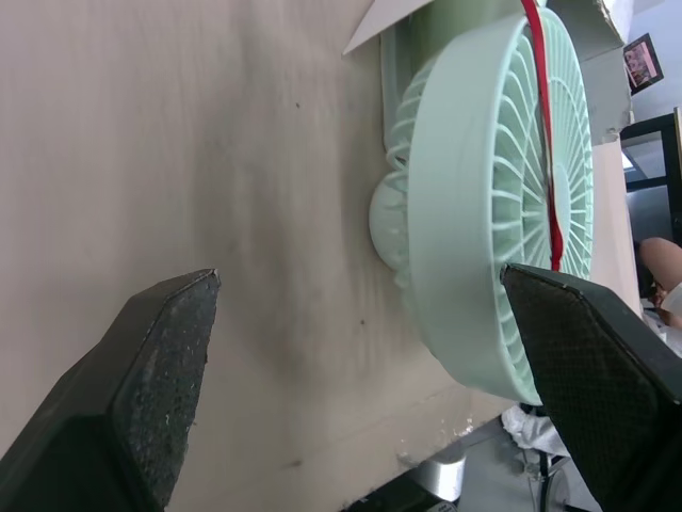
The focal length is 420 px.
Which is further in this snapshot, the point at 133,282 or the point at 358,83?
the point at 358,83

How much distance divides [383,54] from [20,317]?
182mm

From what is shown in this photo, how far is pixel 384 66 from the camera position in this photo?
203mm

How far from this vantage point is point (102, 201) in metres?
0.108

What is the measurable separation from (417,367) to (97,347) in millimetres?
169

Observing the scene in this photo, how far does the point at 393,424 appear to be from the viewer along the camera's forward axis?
19.2 cm

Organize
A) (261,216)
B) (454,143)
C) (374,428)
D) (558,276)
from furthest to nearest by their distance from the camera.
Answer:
(374,428), (261,216), (454,143), (558,276)

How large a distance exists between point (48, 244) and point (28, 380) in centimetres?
3.1

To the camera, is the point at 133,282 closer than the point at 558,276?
No

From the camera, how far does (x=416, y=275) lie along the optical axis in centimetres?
11.3

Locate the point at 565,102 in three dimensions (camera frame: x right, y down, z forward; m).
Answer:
(0.084, -0.057, 0.156)

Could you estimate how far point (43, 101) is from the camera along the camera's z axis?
0.100 metres

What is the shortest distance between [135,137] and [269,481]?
11.7 cm

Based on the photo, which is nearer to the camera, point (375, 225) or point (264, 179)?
point (264, 179)

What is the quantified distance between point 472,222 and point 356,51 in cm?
12.3

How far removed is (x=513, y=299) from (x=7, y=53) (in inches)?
5.13

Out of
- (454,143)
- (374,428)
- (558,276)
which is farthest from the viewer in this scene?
(374,428)

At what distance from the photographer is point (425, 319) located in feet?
0.384

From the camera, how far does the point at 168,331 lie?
0.071m

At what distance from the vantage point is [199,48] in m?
0.132

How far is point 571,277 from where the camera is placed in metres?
0.082

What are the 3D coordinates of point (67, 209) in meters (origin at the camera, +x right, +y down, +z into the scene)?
(-0.068, -0.011, 0.102)

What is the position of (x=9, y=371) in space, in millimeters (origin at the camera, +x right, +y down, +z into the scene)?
(-74, 26, 91)
